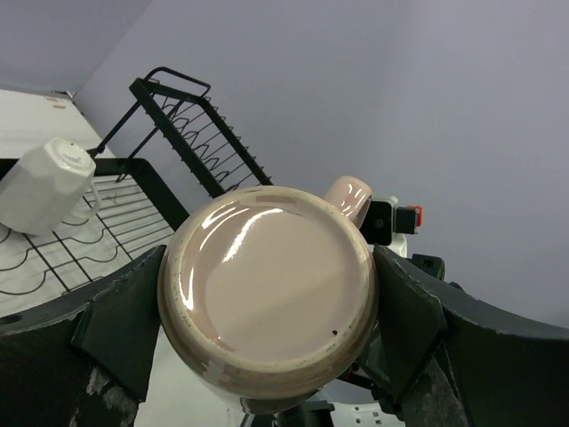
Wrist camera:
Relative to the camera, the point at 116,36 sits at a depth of 736 millimetres.
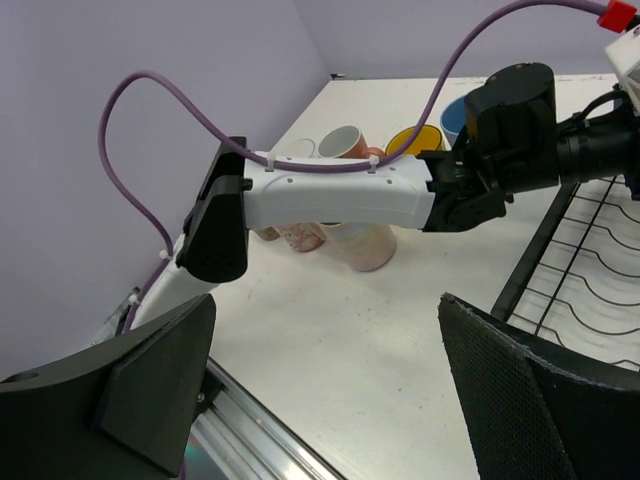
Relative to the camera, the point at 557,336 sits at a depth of 403 millimetres.
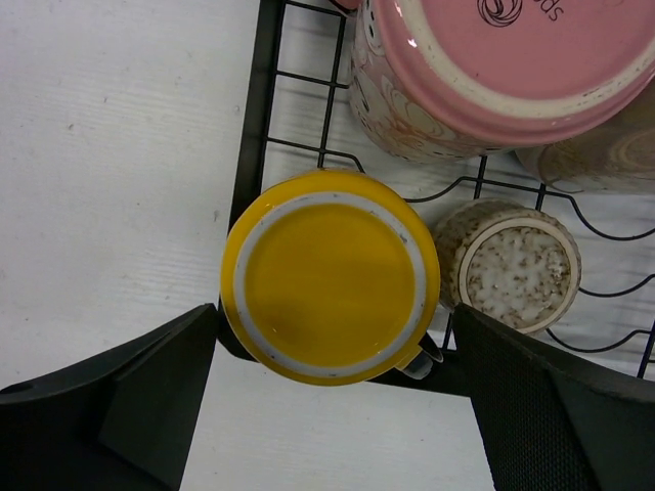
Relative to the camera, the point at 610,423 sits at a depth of 61 millimetres.
